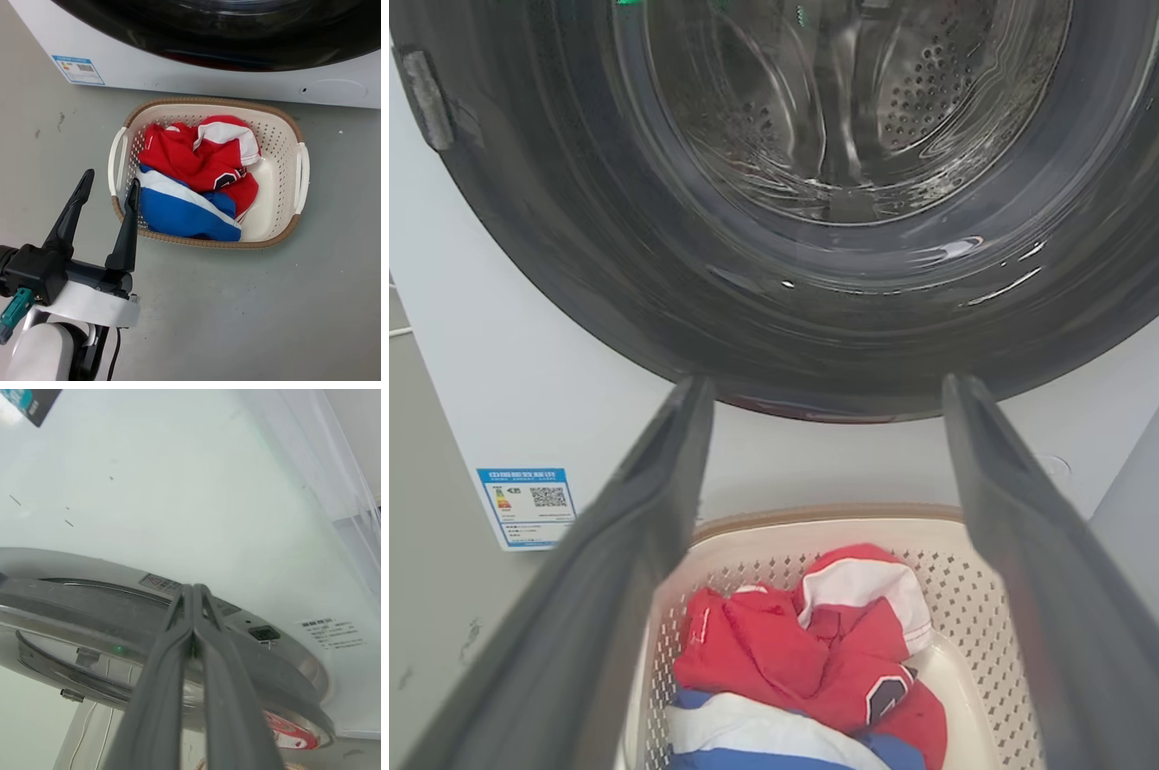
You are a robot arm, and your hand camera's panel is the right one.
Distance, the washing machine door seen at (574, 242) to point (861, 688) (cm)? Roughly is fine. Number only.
37
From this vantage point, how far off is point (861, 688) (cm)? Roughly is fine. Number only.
44
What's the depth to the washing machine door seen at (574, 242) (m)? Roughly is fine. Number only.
0.35
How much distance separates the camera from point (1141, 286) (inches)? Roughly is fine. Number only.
14
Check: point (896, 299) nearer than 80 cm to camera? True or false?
true
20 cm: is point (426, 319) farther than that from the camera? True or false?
true
